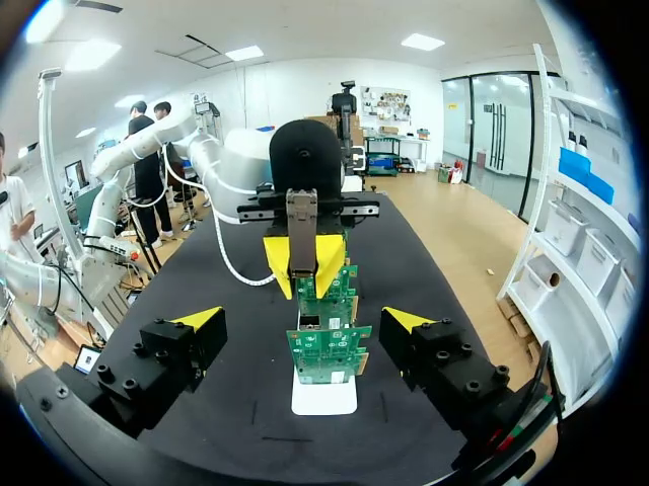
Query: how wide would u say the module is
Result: Just about 0.013 meters.
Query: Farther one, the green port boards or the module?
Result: The green port boards lie farther out.
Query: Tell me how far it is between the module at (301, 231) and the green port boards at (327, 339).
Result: 0.098 meters
